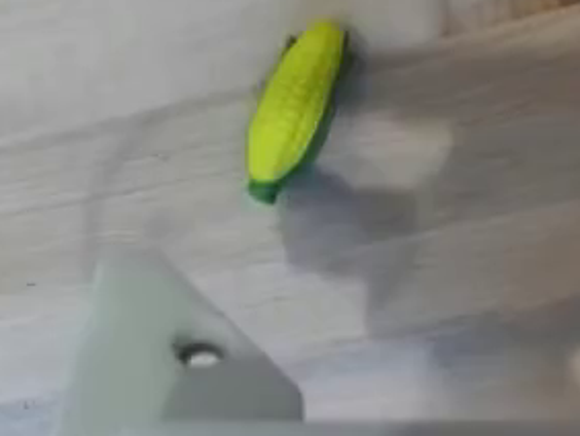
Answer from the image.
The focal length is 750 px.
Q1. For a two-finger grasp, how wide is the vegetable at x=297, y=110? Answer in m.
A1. 0.037 metres

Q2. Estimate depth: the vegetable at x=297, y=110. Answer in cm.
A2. 35.2 centimetres

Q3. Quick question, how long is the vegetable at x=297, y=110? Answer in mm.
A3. 92 millimetres

